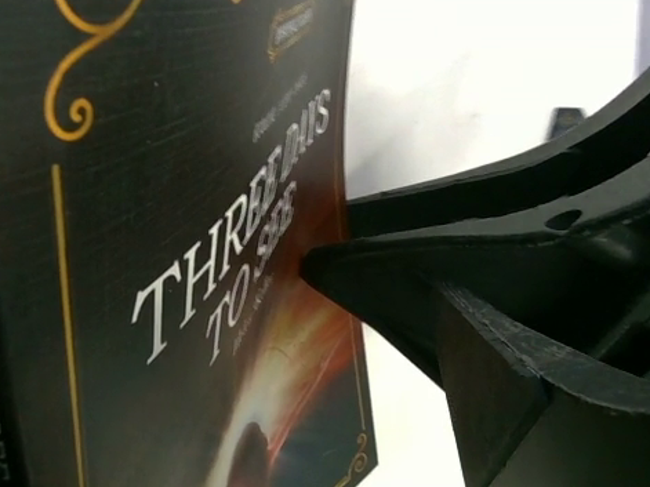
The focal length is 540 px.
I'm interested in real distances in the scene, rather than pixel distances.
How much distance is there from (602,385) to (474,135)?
0.20 m

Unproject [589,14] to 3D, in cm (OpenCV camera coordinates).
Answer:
(17.6, -15.2, 35.1)

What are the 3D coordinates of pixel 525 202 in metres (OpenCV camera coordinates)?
(0.062, -0.013, 0.166)

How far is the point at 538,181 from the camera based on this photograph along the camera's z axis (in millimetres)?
164

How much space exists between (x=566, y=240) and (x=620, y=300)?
2.0 cm

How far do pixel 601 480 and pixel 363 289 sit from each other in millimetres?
98

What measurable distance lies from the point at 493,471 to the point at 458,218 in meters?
0.08

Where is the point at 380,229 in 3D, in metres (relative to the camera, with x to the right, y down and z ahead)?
(0.019, -0.005, 0.188)

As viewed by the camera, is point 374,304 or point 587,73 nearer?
point 374,304

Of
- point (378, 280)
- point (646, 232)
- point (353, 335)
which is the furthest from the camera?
point (353, 335)

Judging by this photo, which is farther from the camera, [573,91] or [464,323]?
[573,91]

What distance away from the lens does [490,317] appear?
11.6 cm

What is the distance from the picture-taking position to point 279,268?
5.64 inches

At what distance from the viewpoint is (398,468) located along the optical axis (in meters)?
0.27

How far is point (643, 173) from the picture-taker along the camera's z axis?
0.12 meters

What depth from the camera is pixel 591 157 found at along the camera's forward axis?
157mm

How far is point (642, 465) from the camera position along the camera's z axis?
5.9cm

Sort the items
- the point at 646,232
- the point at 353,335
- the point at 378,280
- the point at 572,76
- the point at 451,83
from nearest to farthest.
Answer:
the point at 646,232
the point at 378,280
the point at 353,335
the point at 451,83
the point at 572,76

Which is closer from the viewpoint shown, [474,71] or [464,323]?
[464,323]

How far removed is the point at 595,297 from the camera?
0.13m

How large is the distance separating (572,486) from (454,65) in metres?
0.20

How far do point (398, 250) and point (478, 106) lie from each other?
0.14 metres

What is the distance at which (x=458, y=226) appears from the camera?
142mm
